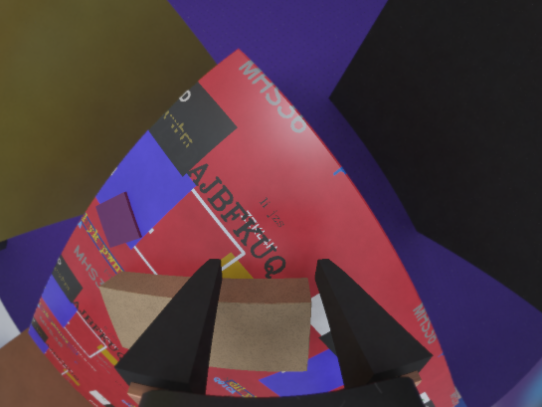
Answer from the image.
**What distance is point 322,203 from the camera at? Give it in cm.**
20.5 cm

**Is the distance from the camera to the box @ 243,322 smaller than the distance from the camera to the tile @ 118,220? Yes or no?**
yes

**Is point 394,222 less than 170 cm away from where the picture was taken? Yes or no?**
yes

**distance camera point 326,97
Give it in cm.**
94.3 cm

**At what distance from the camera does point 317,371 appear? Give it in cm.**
23.8 cm

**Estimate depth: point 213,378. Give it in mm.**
252 mm

